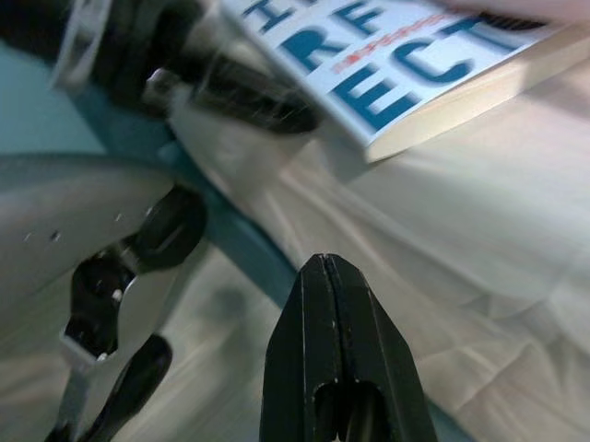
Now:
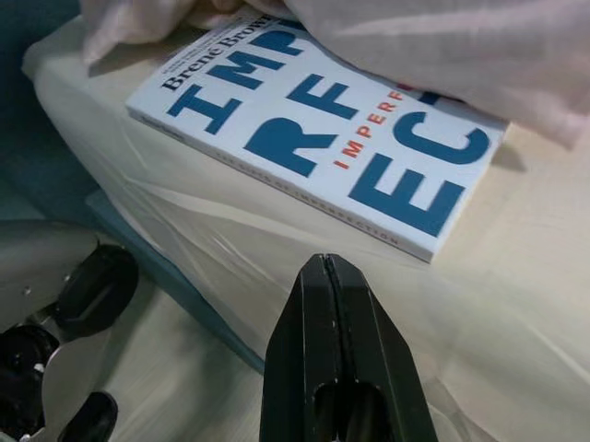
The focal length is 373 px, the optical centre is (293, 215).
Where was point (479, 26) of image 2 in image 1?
out of view
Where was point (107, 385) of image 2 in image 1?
[164, 329]
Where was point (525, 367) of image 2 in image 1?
out of view
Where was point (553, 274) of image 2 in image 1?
out of view
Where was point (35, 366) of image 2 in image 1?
[113, 294]
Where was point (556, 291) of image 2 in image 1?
out of view
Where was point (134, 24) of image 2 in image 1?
out of view
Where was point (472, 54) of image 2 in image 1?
out of view
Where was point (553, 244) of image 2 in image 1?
out of view
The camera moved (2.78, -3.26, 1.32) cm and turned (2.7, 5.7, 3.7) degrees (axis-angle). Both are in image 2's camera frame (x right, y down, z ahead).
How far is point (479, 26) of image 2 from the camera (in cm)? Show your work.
In image 1: out of view, so can't triangulate
Depth by eye ≈ 13.8 cm
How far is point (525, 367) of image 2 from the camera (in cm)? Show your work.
In image 1: out of view, so can't triangulate
Depth by eye ≈ 12.9 cm
